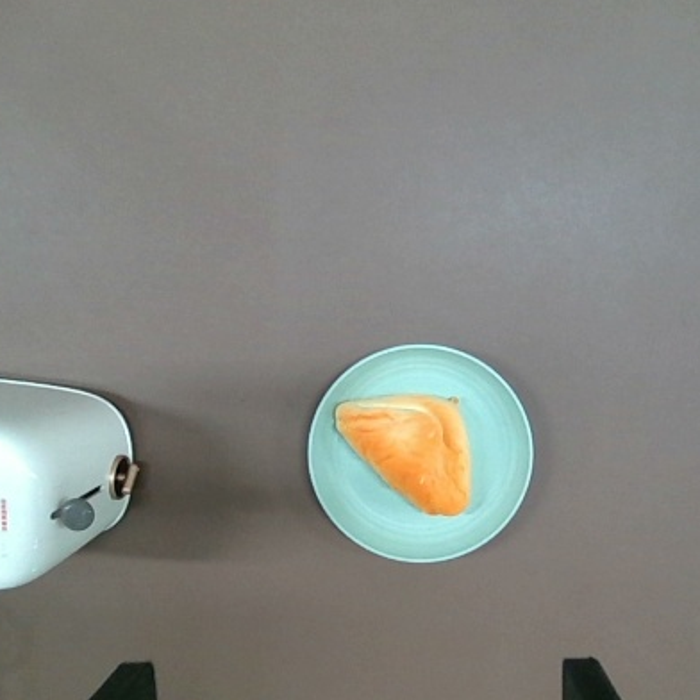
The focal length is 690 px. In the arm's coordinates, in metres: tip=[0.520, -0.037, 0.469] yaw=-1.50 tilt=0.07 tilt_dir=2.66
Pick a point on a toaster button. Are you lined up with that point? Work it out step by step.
Toaster button: pixel (74, 513)
Spot straight below the gripper: (420, 378)
Gap right in the picture ≈ -0.252 m
Gap up in the picture ≈ -0.076 m
Picture right, in the arm's axes = (cos(yaw), sin(yaw)) = (cos(-1.50), sin(-1.50)) = (0.071, -0.997)
Picture up, in the arm's axes = (-sin(yaw), cos(yaw)) = (0.997, 0.071)
Move = gap right · picture right + gap up · picture up = -0.252 · (0.071, -0.997) + (-0.076) · (0.997, 0.071) = (-0.094, 0.246) m
Goal = tip + move = (0.520, -0.037) + (-0.094, 0.246) = (0.426, 0.209) m
Distance to move = √((-0.094)² + 0.246²) = 0.263 m
Lined up (within 0.02 m)? 0.263 ≥ 0.02, so no
